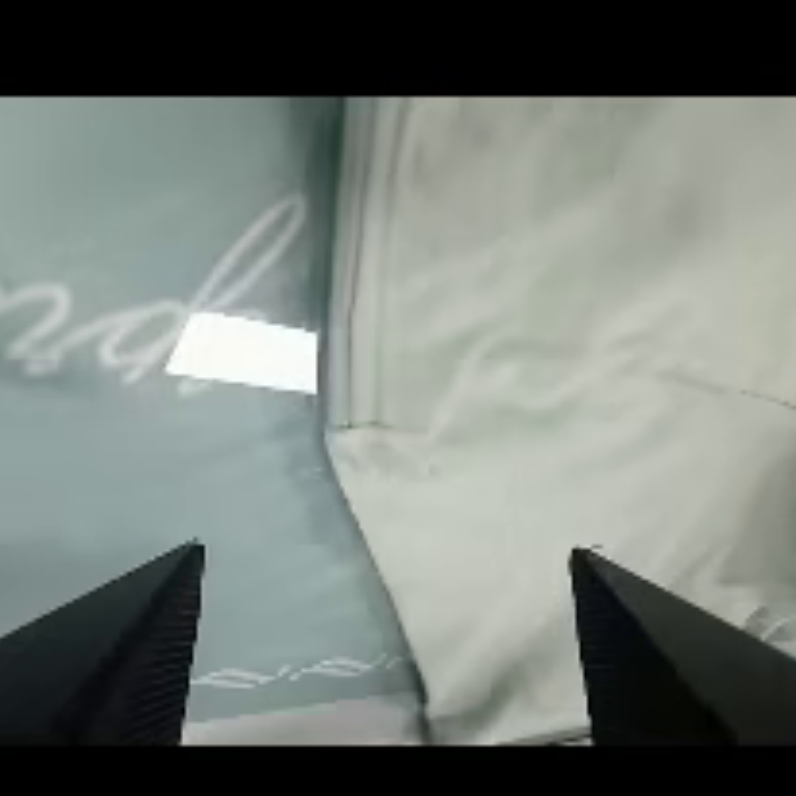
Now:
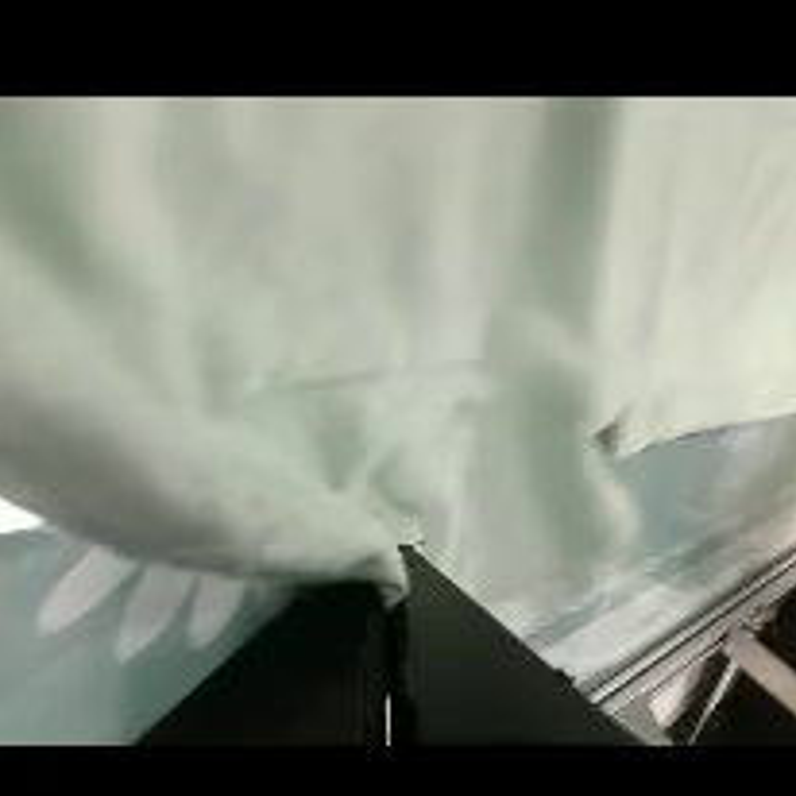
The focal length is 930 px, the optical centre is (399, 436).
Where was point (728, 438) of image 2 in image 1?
out of view
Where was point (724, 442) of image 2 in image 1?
out of view
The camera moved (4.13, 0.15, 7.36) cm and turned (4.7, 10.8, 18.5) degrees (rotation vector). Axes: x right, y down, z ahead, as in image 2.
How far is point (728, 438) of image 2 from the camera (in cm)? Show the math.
Same point in image 1: out of view, so can't triangulate
Depth by eye ≈ 42.3 cm
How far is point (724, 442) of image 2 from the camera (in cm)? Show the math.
Same point in image 1: out of view, so can't triangulate
Depth by eye ≈ 41.9 cm
